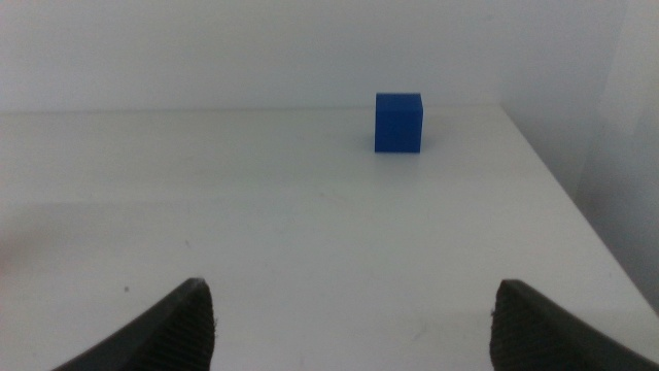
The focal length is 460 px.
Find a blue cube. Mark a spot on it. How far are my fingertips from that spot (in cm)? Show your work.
Where the fingertips would meet: pixel (351, 313), depth ≈ 11.9 cm
Blue cube: pixel (397, 123), depth ≈ 49.8 cm
Forward = object depth - fingertip depth = 49.8 - 11.9 = 37.9 cm
Right of the fingertips ≈ 7.3 cm
Down from the fingertips ≈ -10.1 cm
Straight-line distance = √(forward² + right² + down²) = √(37.9² + 7.3² + (-10.1)²) = 39.9 cm
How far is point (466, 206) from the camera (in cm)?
42.1
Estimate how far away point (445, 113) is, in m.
0.614
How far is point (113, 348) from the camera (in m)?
0.082
